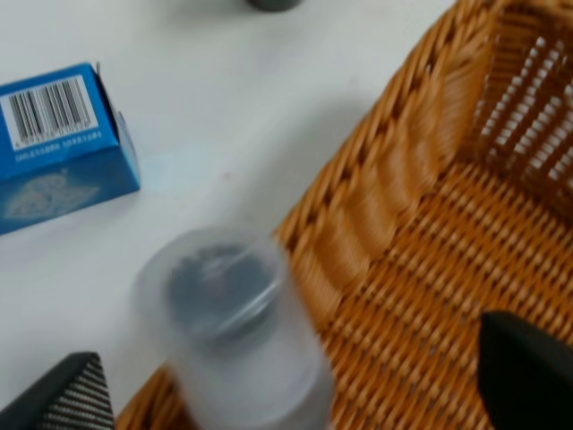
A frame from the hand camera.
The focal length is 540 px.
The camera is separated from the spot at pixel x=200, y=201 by 12.2 inches.
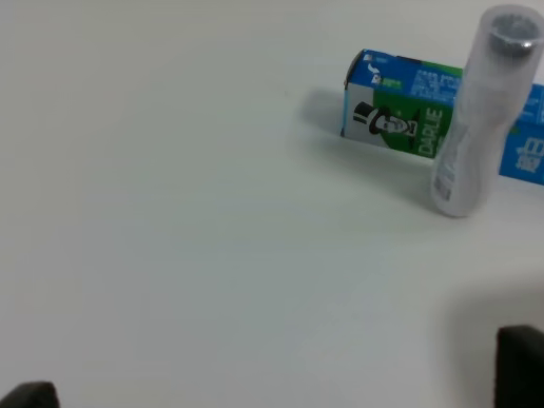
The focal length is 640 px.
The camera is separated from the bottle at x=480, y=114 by 13.5 inches.
